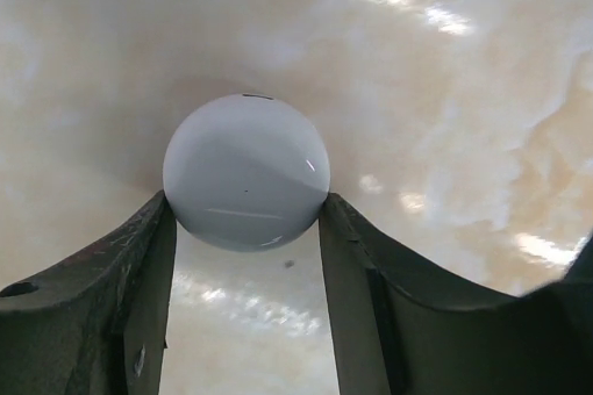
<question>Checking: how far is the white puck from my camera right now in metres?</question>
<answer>Estimated at 0.129 metres.</answer>
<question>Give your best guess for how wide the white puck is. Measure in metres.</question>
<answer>Approximately 0.048 metres.</answer>
